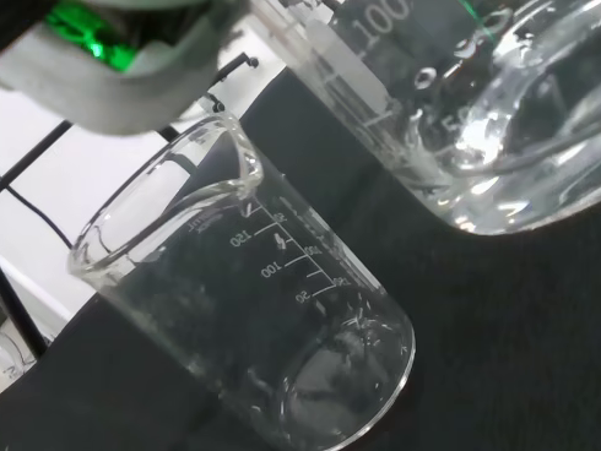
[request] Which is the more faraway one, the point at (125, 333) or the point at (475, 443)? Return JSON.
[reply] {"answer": "point at (125, 333)"}
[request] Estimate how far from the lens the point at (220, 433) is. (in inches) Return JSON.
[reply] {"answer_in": 11.7}
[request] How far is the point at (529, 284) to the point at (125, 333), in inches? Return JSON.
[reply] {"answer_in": 10.6}
